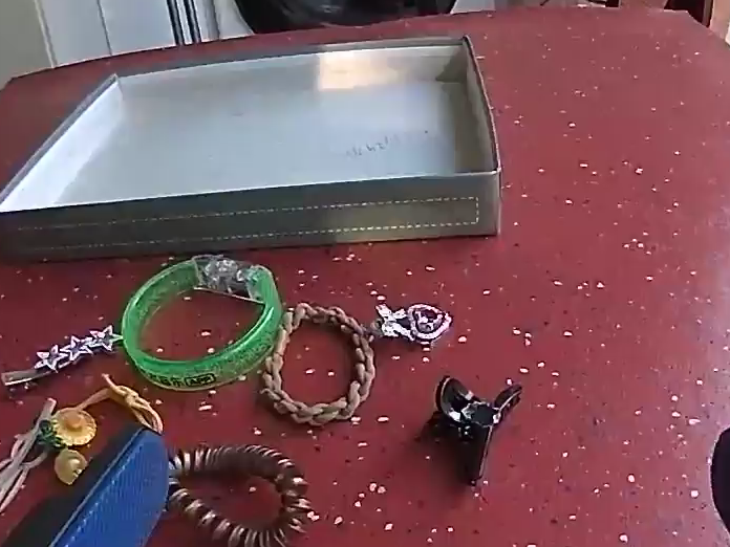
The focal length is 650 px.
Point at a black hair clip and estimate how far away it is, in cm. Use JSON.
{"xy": [468, 421], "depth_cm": 21.4}
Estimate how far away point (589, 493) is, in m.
0.203
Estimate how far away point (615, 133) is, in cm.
40.7
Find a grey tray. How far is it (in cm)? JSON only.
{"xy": [328, 143], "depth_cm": 40.1}
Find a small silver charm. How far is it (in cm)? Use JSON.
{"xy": [422, 327], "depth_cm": 26.3}
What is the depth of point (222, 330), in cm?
27.5
